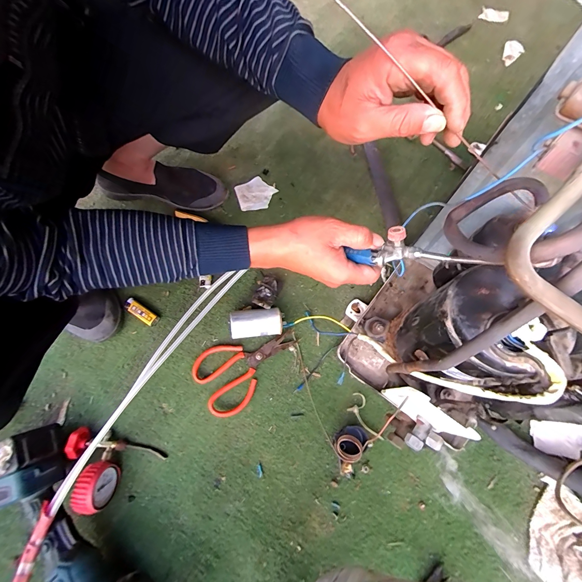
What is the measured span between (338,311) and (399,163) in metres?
0.421

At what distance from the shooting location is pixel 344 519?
47.3cm

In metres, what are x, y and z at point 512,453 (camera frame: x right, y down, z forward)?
(0.373, 0.273, 0.490)

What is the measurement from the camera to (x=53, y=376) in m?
0.555

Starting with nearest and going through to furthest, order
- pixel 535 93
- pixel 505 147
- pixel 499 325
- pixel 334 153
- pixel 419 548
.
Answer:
1. pixel 499 325
2. pixel 535 93
3. pixel 505 147
4. pixel 419 548
5. pixel 334 153

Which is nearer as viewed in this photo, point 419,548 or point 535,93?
point 535,93

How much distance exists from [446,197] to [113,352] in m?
0.793

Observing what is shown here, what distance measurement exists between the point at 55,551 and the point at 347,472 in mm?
430

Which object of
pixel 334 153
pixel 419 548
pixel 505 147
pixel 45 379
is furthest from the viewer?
pixel 334 153

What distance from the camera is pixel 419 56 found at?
216 millimetres

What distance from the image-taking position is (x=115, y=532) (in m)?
0.464

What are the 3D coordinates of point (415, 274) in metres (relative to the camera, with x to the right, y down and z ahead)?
(0.259, -0.035, 0.606)

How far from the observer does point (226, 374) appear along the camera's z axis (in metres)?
0.528

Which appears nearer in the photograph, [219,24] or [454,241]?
[454,241]

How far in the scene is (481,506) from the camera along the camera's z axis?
408 mm

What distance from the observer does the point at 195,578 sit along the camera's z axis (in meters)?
0.424

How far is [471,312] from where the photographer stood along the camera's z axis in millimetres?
299

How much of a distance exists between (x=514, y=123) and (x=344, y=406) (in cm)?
47.2

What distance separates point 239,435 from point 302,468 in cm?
12.0

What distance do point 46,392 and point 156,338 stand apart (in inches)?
8.98

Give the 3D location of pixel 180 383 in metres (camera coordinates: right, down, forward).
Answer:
(-0.200, 0.167, 0.526)

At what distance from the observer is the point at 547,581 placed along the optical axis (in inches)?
17.19
